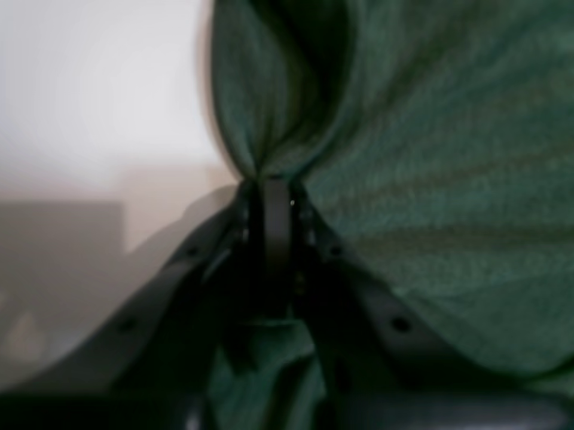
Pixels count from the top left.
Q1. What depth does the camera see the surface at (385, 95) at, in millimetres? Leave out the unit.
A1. 129

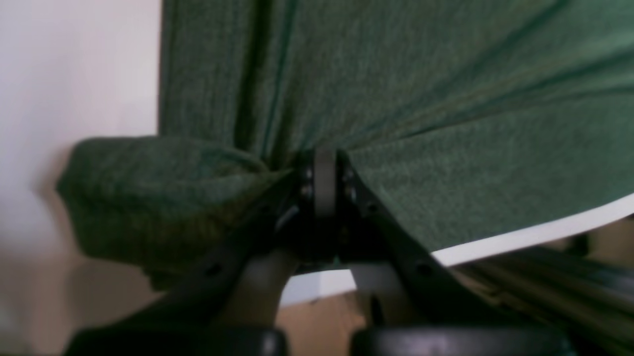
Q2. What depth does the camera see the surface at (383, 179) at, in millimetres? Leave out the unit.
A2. 123

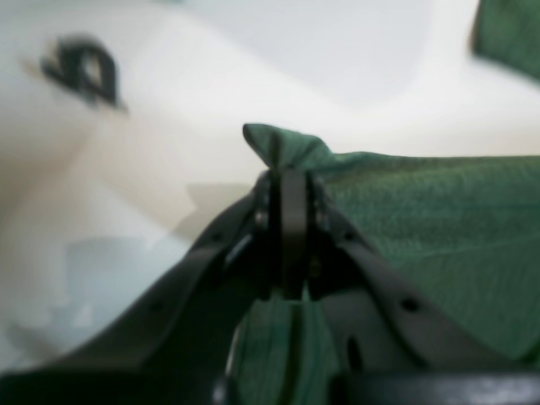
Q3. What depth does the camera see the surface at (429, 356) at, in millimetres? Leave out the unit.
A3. 50

